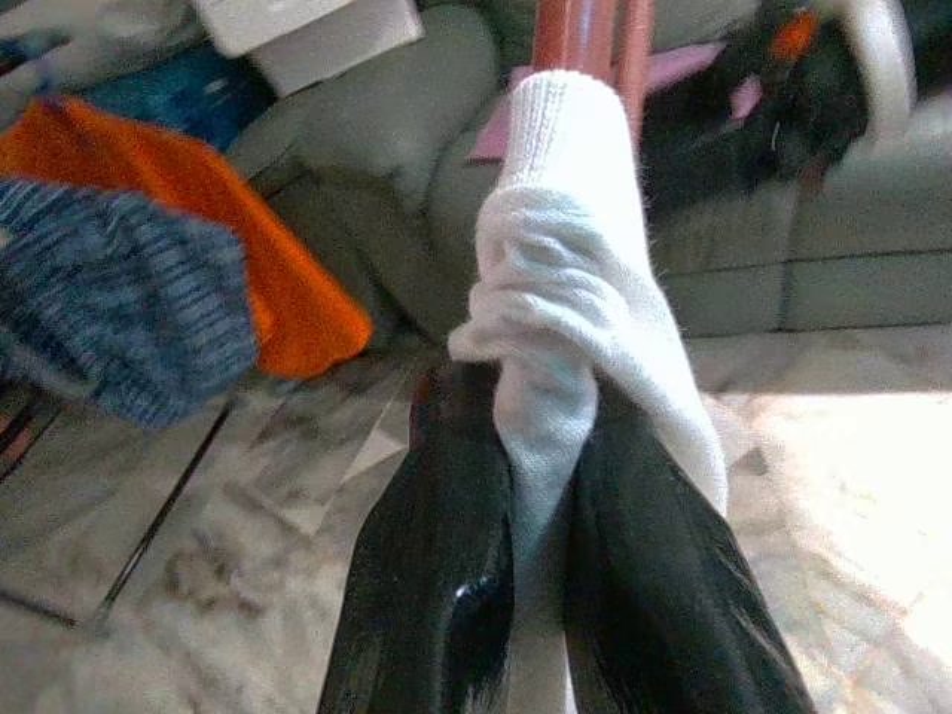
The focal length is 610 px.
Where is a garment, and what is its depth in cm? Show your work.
Location: (127, 316)
Edges: (112, 412), (136, 195)
Span in pixels = √((136 - 112)² + (412 - 195)²) = 218 px
Physical span ≈ 29.2 cm
Distance = focal length · physical span / span in pixels = 610 · 29.2 / 218 = 81.7 cm
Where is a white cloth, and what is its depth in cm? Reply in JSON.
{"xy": [567, 298], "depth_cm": 7.1}
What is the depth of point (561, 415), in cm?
6.8
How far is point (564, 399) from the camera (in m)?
0.069
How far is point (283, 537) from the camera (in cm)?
109.6
